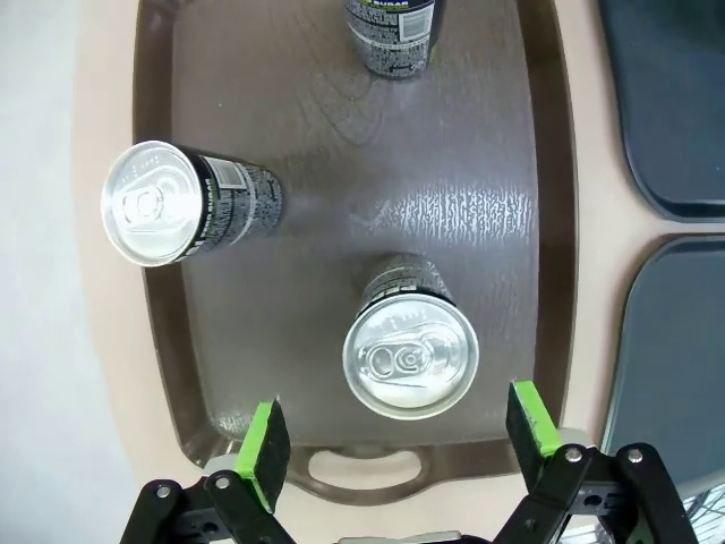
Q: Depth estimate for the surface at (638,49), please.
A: 0.218 meters
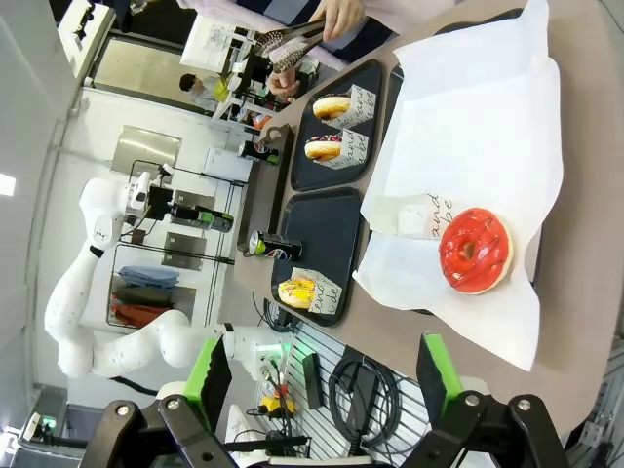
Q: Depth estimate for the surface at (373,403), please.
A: 0.653 meters
